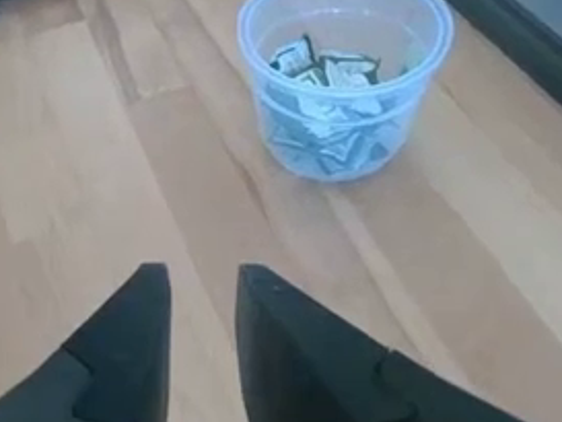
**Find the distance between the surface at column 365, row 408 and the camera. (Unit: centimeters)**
Somewhere near 6.7 cm.

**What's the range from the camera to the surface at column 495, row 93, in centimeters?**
The surface at column 495, row 93 sits about 44.3 cm away.

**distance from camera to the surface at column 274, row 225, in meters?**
Roughly 0.379 m from the viewpoint.

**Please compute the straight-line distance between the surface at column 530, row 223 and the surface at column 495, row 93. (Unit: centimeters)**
~9.8 cm

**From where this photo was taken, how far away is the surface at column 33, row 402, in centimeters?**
The depth is 6.0 cm.

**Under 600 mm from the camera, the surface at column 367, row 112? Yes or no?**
yes

